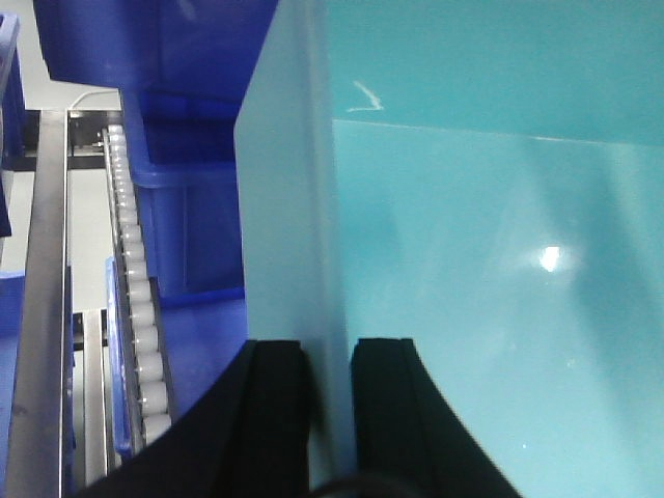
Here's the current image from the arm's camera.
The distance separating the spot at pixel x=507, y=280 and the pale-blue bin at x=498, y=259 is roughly 1.0 centimetres.
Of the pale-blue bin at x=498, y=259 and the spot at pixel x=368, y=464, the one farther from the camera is the pale-blue bin at x=498, y=259.
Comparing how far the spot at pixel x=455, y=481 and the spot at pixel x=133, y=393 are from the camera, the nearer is the spot at pixel x=455, y=481.
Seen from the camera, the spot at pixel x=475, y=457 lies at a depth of 7.3 centimetres.
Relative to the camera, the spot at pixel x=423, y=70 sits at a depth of 22.2 centimetres.
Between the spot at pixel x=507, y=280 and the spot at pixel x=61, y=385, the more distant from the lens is the spot at pixel x=61, y=385.
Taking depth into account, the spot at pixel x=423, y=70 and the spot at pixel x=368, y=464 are 18.4 centimetres apart.
